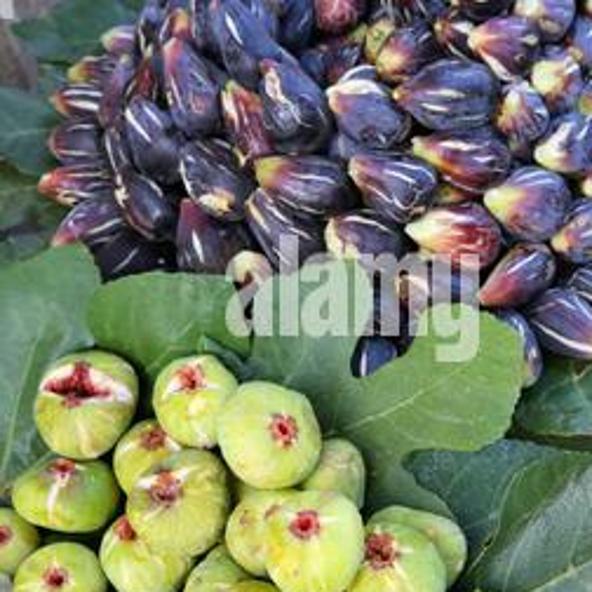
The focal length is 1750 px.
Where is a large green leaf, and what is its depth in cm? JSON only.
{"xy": [398, 386], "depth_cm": 76.1}
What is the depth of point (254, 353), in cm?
77.2
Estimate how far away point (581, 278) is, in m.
0.87
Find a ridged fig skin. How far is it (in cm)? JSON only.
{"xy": [459, 233], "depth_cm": 84.1}
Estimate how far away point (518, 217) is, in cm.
84.5
